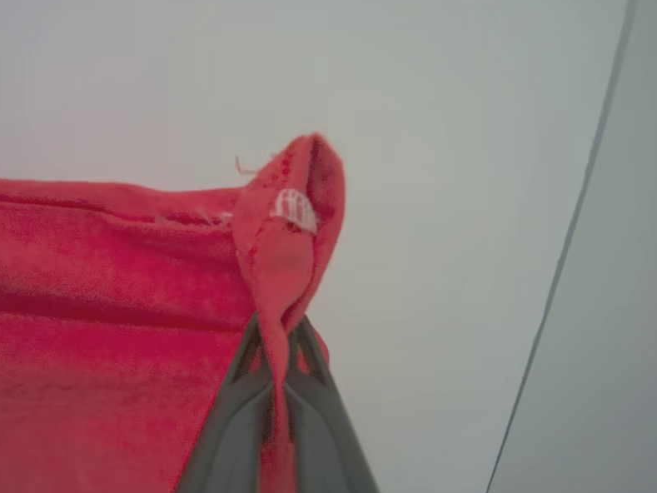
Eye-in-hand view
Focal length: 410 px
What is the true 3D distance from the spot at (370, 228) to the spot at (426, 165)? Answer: 4.9 centimetres.
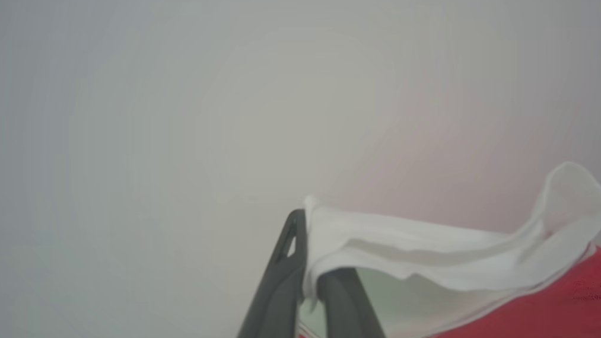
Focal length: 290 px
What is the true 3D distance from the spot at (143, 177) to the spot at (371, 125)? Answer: 25.5 centimetres.
